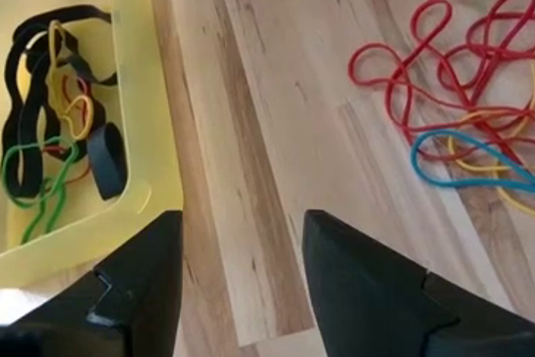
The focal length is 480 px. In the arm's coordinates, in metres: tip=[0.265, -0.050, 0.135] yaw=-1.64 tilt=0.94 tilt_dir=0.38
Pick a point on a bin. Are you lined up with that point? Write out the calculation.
Bin: at (133, 47)
Where the gripper would land if it went straight down: (390, 314)
Offset right in the image ≈ -0.130 m
Offset up in the image ≈ 0.177 m
Image right, in the arm's axes = (cos(yaw), sin(yaw)) = (cos(-1.64), sin(-1.64)) = (-0.069, -0.998)
Image up, in the arm's axes = (-sin(yaw), cos(yaw)) = (0.998, -0.069)
Move = offset right · image right + offset up · image up = -0.130 · (-0.069, -0.998) + 0.177 · (0.998, -0.069) = (0.186, 0.118) m
Goal = tip + move = (0.265, -0.050) + (0.186, 0.118) = (0.451, 0.068) m
Length of the move = √(0.186² + 0.118²) = 0.220 m
Lined up (within 0.02 m)? 0.220 ≥ 0.02, so no
